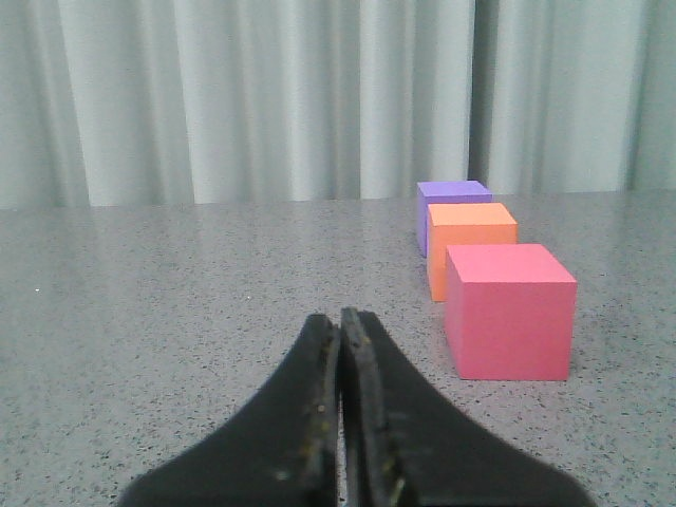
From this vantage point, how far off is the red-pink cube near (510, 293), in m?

Its depth is about 0.279 meters.

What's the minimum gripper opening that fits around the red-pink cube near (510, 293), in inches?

Close to 3.0 inches.

